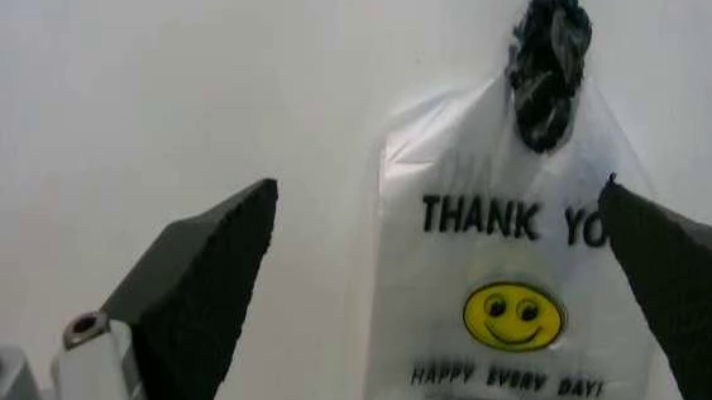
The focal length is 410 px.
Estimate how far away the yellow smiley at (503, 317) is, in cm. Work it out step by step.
Actual size ≈ 10.9 cm
Edges: (464, 317), (563, 317)
Size in the image = 563 - 464 = 99 px
Distance from the camera = focal length · actual size / size in the image = 410 · 10.9 / 99 = 45.1 cm
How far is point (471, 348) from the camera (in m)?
0.456
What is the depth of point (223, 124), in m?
0.386
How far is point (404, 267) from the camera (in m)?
0.418
